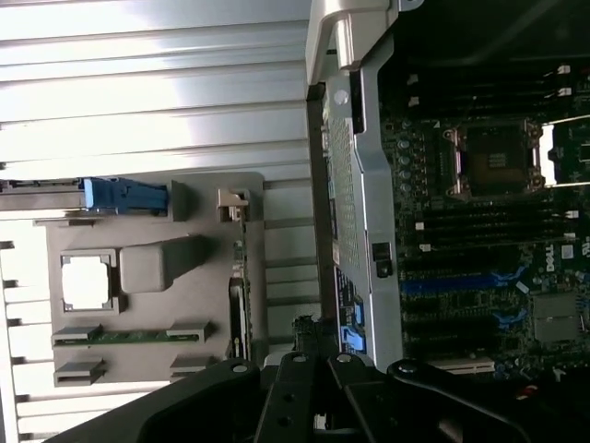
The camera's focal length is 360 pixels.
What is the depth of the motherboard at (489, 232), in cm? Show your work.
Physical size ≈ 30.2 cm
Endpoints: (484, 67), (495, 378)
Size in pixels = √((495 − 484)² + (378 − 67)²) = 311 px
Depth = focal length × physical size ÷ size in pixels = 360 × 30.2 ÷ 311 = 35.0 cm
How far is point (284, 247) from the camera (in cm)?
36.9
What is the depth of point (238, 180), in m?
0.361
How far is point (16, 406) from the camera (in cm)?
37.6
